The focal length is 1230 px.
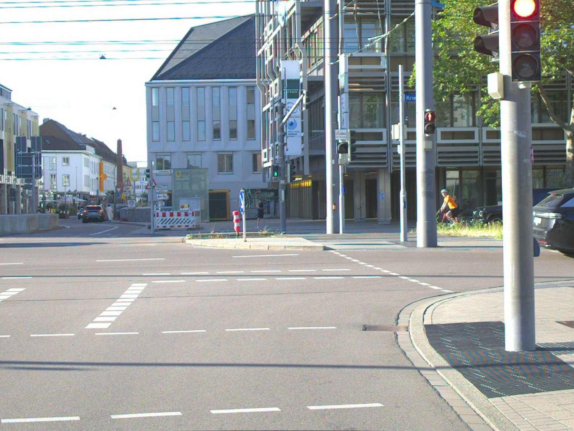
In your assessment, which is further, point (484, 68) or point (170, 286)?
point (484, 68)

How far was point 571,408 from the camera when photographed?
8.49 meters

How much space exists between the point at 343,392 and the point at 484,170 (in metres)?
62.6

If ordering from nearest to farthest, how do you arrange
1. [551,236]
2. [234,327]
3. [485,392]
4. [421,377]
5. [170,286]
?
1. [485,392]
2. [421,377]
3. [234,327]
4. [170,286]
5. [551,236]

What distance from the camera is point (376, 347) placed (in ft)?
39.3

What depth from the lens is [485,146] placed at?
2612 inches

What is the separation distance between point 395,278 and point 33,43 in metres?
16.1

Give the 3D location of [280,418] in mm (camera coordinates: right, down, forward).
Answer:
(-43, 1359, 8310)

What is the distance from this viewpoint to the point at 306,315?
14.9 metres

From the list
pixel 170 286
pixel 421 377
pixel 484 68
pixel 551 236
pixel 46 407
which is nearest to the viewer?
pixel 46 407

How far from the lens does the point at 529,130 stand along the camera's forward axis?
67363mm

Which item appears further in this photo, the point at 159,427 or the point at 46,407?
the point at 46,407

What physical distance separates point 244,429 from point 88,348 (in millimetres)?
4301

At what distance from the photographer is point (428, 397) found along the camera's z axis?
30.3ft

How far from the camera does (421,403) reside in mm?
8939

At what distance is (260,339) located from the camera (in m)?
12.6

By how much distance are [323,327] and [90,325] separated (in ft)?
8.71

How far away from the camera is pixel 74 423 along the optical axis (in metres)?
8.07

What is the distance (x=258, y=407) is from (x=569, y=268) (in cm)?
1588

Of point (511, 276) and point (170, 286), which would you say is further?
point (511, 276)

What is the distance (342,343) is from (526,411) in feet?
13.1

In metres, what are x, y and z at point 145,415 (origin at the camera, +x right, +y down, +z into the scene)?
(-0.98, 1.37, 8.50)

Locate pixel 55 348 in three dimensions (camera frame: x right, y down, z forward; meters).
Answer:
(-2.27, 1.30, 12.04)
